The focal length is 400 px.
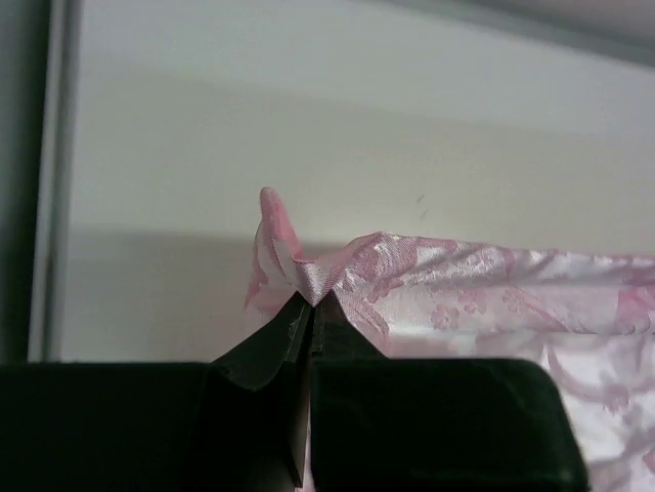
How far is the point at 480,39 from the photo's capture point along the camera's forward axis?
49.1 centimetres

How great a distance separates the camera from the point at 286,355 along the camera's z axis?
0.084 metres

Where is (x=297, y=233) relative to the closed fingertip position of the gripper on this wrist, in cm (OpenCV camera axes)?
(-2.9, -3.6, 27.2)

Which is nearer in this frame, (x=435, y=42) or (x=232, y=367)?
(x=232, y=367)

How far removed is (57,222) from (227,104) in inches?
7.85

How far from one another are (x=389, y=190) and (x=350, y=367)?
1.403 ft

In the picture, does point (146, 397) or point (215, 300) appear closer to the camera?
point (146, 397)

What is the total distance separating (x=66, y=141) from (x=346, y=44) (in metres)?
0.307

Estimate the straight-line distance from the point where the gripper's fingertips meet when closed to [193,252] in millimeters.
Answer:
280

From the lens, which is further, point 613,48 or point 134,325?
point 613,48

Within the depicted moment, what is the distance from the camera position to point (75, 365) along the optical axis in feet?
0.109

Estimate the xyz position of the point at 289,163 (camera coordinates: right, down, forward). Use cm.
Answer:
(-4.3, -9.3, 42.3)

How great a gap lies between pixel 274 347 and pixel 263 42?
0.419 metres

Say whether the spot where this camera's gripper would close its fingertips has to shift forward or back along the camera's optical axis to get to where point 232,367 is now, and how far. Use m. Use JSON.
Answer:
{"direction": "back", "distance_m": 0.075}

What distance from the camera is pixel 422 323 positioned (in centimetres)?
39.3

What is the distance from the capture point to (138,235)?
0.386m

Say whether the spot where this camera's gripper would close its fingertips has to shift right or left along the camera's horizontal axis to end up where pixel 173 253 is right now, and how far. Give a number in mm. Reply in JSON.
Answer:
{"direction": "left", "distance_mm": 149}

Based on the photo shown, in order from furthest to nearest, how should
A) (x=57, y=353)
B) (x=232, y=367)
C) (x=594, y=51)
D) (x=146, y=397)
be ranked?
(x=594, y=51) > (x=57, y=353) > (x=232, y=367) > (x=146, y=397)

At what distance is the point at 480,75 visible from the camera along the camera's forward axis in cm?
48.6

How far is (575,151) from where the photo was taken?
1.687ft

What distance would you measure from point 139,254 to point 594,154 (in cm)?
56.4

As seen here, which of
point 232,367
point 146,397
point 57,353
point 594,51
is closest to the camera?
point 146,397

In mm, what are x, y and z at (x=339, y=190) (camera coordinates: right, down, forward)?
(10, -67, 435)

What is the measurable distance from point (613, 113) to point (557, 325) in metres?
0.316

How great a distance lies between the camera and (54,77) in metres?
0.378

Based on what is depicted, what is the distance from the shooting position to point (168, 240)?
392 millimetres

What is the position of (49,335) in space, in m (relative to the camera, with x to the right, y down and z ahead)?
(-0.260, 0.078, 0.366)
